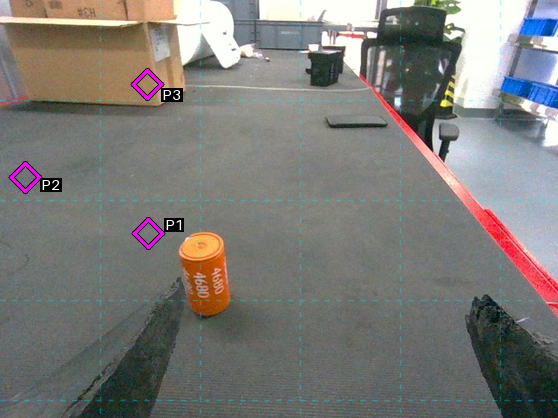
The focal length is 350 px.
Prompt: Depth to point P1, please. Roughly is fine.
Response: 512 millimeters.

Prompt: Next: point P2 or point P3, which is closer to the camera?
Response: Point P2.

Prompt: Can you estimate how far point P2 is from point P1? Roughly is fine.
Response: 357 millimeters.

